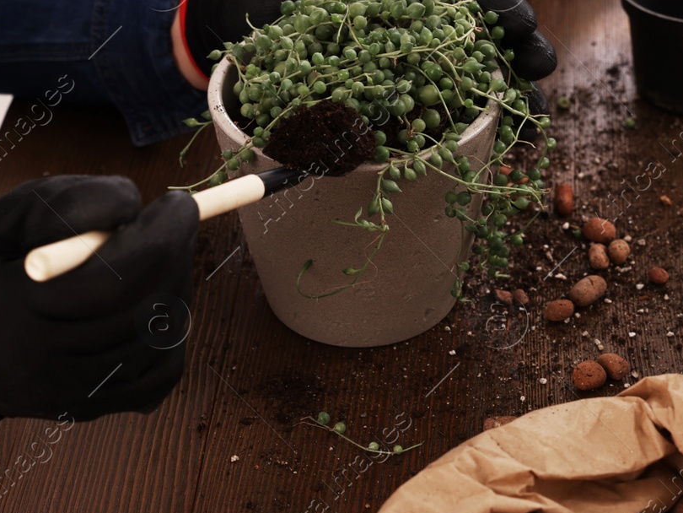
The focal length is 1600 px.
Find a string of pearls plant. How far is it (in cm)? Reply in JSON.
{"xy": [399, 98], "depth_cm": 73.0}
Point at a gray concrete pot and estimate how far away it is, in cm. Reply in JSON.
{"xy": [338, 246], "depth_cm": 77.6}
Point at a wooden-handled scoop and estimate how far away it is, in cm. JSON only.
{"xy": [287, 143], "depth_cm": 72.8}
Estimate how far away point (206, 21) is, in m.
0.925
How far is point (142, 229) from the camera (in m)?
0.688
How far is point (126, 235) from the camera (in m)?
0.685
